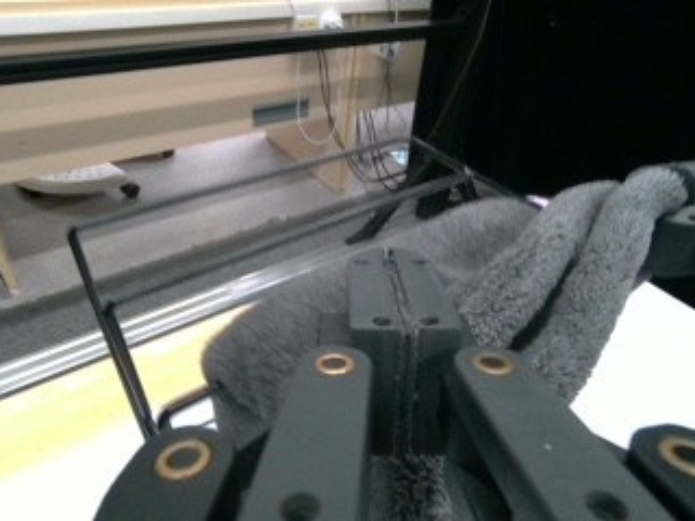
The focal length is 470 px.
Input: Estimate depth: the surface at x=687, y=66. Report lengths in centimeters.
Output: 115.7 centimeters
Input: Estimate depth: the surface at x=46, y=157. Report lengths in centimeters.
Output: 119.1 centimeters
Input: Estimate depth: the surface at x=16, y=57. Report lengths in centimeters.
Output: 78.2 centimeters
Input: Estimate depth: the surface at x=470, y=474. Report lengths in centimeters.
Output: 7.2 centimeters
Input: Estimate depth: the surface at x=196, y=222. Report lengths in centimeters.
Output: 164.4 centimeters
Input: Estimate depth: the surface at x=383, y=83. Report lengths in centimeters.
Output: 171.1 centimeters
